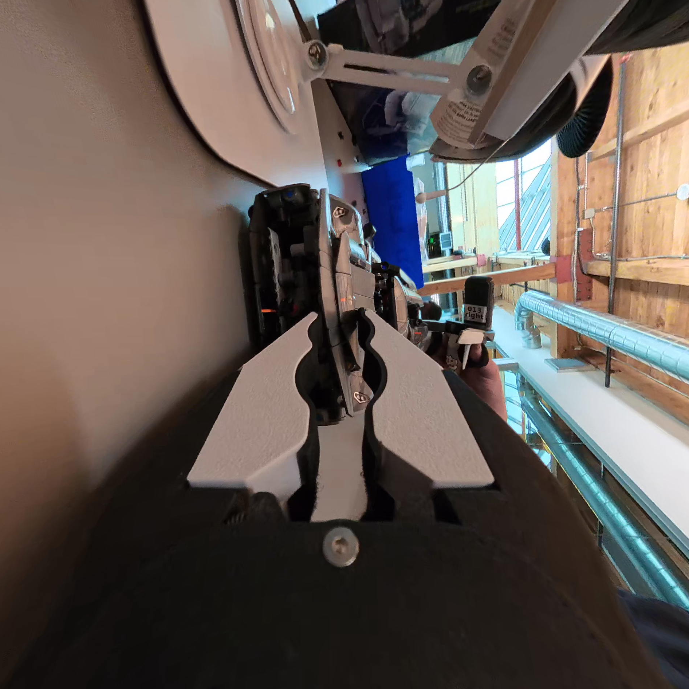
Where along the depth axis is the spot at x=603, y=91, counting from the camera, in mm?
approximately 1153 millimetres
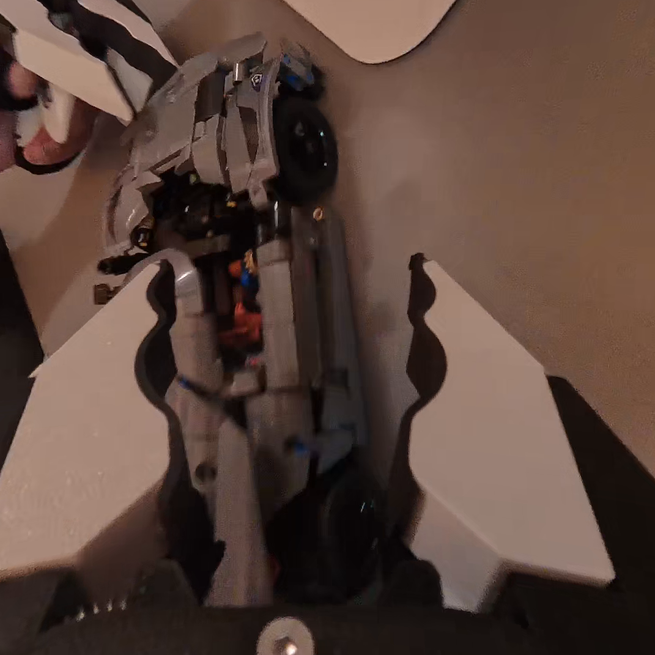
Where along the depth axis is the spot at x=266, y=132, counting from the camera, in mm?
approximately 191 millimetres
